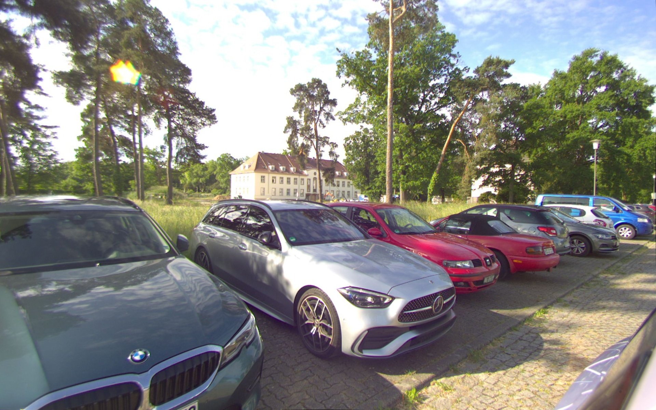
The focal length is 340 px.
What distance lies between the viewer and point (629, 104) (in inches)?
2160

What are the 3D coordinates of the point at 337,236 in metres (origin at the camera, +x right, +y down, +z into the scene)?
(0.18, 0.43, 4.28)

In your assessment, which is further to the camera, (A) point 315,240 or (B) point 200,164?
(B) point 200,164

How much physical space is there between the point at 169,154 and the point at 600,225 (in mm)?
44254

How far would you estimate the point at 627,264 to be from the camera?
8.90 m

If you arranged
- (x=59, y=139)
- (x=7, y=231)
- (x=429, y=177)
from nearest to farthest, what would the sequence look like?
(x=7, y=231), (x=59, y=139), (x=429, y=177)

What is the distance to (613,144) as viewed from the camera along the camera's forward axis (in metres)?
52.9

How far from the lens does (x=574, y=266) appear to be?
27.1 ft

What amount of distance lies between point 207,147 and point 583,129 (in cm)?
5869

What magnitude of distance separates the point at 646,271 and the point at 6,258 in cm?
1126

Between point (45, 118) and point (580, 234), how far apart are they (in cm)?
5519

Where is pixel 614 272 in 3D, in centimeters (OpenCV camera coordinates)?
(670, 158, 781)

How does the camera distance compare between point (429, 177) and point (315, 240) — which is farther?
point (429, 177)

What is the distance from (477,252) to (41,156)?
101 meters

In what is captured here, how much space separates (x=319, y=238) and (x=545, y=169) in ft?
203

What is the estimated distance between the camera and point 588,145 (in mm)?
52987

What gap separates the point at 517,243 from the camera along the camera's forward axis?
21.2 ft

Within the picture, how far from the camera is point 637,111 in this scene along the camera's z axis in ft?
190

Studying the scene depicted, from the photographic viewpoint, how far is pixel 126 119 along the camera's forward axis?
46.6m

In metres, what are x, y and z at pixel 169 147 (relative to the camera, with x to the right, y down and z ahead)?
(-19.85, -6.68, 43.66)

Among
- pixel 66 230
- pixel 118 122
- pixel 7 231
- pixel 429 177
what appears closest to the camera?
pixel 7 231

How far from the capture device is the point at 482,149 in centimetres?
4540

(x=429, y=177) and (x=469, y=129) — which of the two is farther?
(x=429, y=177)
